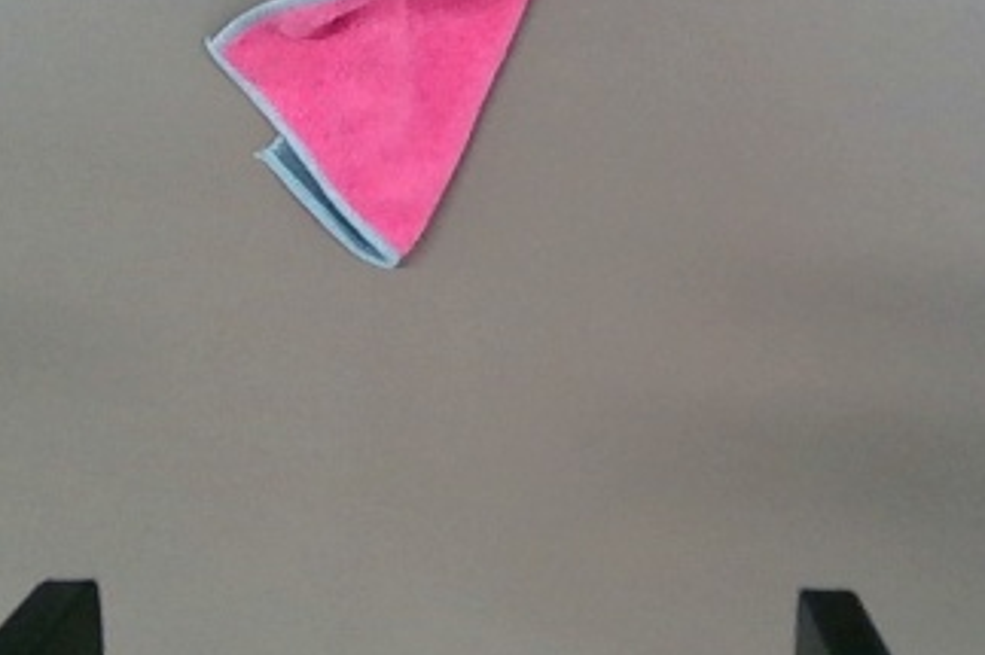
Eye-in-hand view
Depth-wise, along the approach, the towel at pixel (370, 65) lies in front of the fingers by 391mm.
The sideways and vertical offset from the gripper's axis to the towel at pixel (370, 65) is 63mm left and 70mm up.
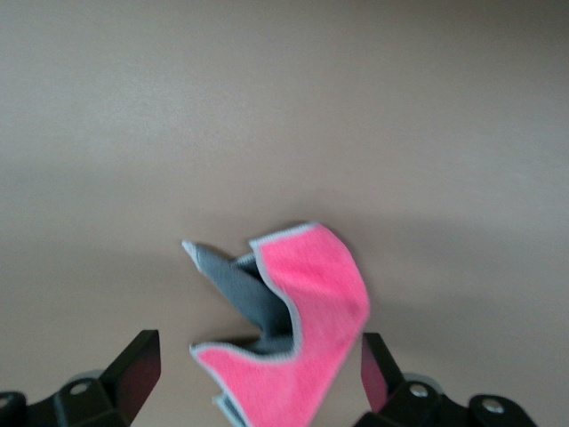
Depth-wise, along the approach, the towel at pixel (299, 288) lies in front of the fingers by 112mm.
